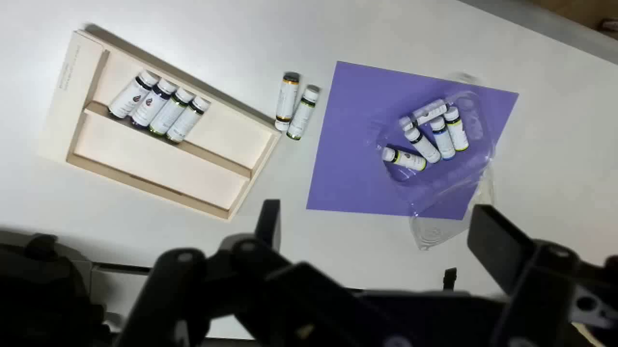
| width across the wooden tray | 19.0cm |
| the lid at (451, 113) ↔ the purple sheet at (376, 94) distance | 12.9cm |
